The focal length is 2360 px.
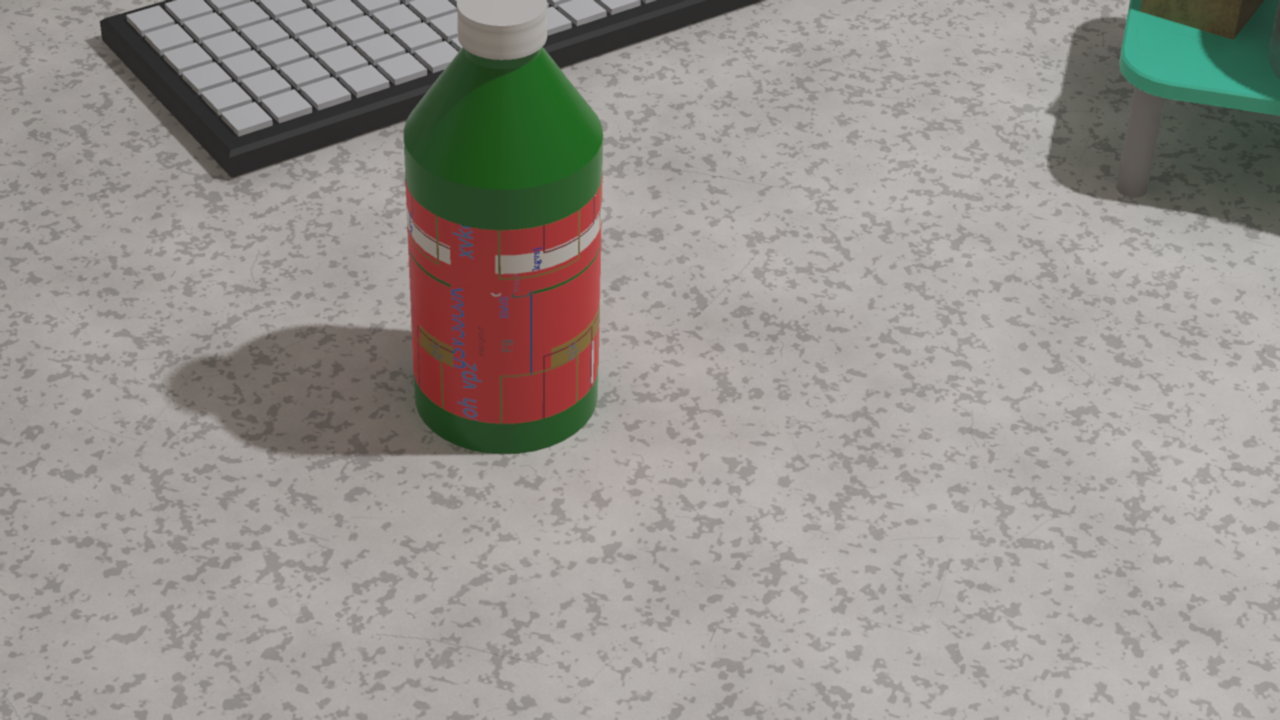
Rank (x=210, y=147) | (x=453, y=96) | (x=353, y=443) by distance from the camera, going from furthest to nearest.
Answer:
(x=210, y=147) → (x=353, y=443) → (x=453, y=96)

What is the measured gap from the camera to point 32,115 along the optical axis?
3.390ft

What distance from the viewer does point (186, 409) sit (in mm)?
883

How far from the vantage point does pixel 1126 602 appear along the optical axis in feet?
2.678

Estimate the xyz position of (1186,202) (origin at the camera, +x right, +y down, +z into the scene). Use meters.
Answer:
(0.233, -0.067, 1.005)

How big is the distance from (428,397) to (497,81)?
5.36 inches

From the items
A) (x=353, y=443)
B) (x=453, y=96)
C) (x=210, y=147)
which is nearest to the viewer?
(x=453, y=96)

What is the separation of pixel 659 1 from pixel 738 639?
1.304 feet

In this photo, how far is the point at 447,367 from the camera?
0.849 m

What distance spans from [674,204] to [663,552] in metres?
0.212

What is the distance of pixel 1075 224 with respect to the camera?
0.991 m

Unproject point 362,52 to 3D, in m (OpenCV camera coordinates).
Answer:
(-0.124, -0.137, 1.052)

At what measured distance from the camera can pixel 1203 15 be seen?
0.989 meters

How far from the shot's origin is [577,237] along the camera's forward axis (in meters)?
0.821

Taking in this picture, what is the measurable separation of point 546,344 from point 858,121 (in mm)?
265

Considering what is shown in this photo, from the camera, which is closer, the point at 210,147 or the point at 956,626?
the point at 956,626

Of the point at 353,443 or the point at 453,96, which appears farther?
the point at 353,443

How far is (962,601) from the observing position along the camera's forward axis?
81.5cm

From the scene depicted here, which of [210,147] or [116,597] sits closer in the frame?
[116,597]

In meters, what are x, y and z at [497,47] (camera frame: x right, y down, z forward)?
(-0.047, -0.103, 0.781)

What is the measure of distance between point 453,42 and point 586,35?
0.061 metres

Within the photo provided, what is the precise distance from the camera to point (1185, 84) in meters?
0.960

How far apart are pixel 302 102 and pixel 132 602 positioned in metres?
0.289
